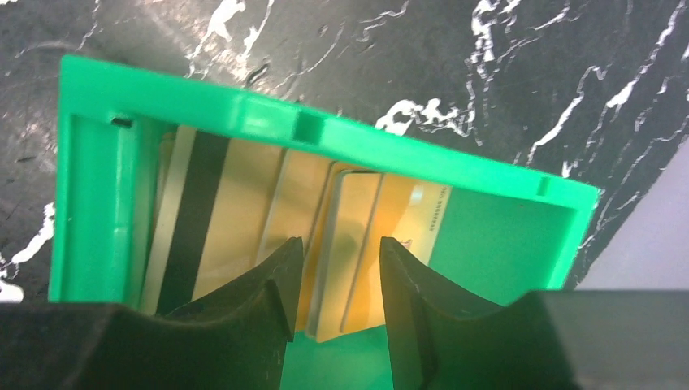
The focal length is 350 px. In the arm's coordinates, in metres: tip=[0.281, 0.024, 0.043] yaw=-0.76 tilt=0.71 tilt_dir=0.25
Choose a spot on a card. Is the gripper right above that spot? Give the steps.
Card: pixel (357, 184)
Spot straight below the gripper: (312, 227)
Offset right in the image ~ 0.020 m
Offset up in the image ~ 0.020 m
Image right, in the arm's axes = (cos(yaw), sin(yaw)) = (cos(-0.76), sin(-0.76)) = (0.725, -0.689)
Image up, in the arm's axes = (-sin(yaw), cos(yaw)) = (0.689, 0.725)
Move = offset right * image right + offset up * image up = 0.020 * (0.725, -0.689) + 0.020 * (0.689, 0.725) = (0.028, 0.001) m
Target = tip + move = (0.281, 0.024) + (0.028, 0.001) = (0.309, 0.025) m
Length of the move = sqrt(0.028**2 + 0.001**2) = 0.028 m
Lined up (within 0.02 m)? 0.028 >= 0.02, so no
